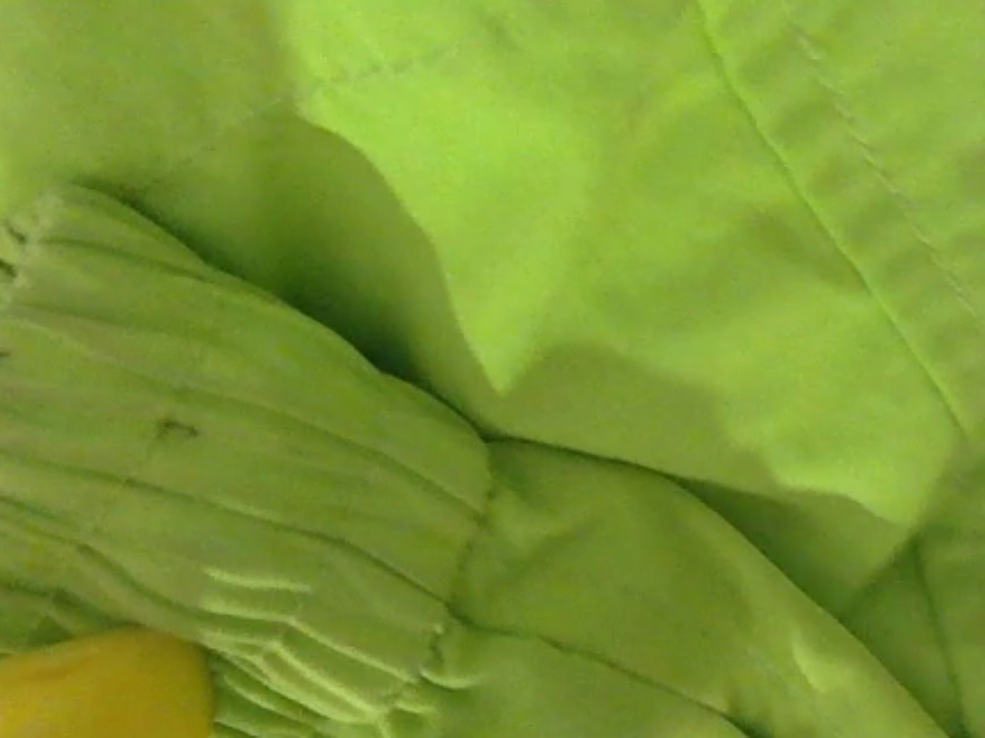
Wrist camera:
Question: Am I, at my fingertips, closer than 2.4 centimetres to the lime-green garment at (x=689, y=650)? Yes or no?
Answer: yes

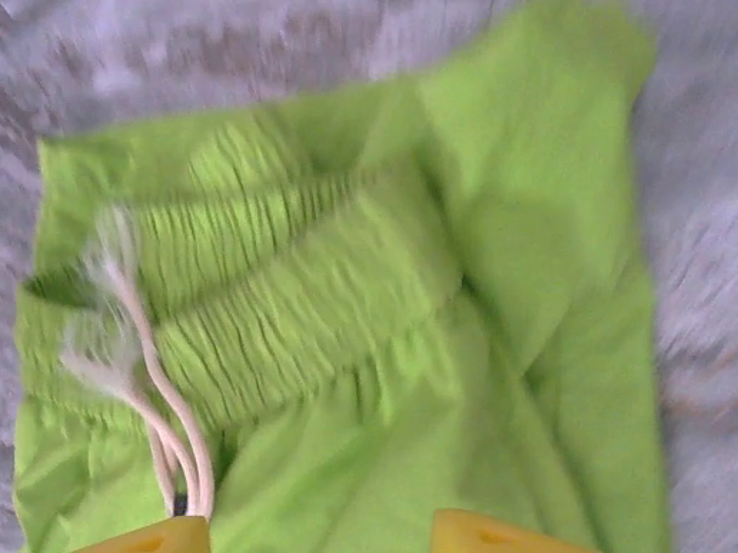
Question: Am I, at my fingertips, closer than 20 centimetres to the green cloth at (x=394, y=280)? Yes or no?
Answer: yes

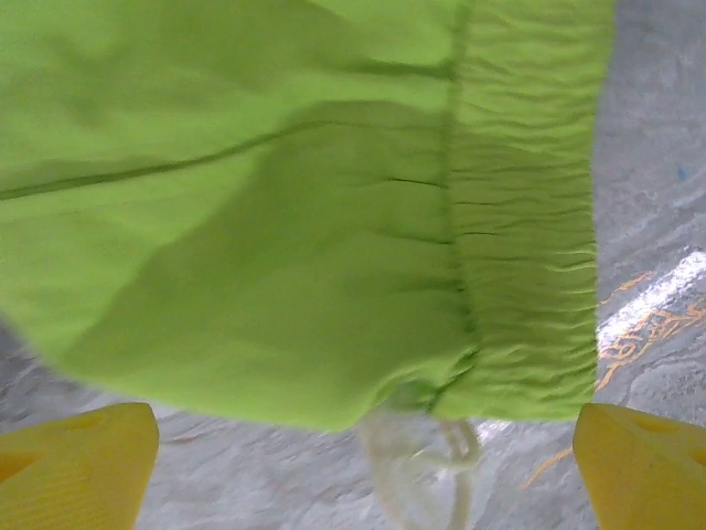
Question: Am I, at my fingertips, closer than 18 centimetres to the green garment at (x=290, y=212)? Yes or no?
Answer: yes

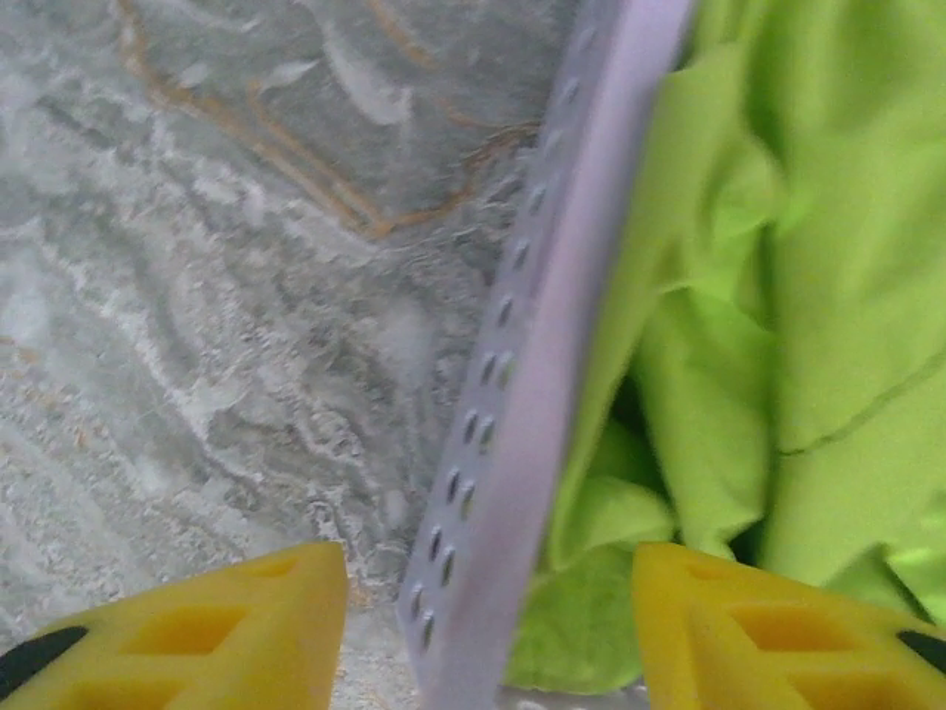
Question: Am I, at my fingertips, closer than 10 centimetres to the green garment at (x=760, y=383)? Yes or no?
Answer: yes

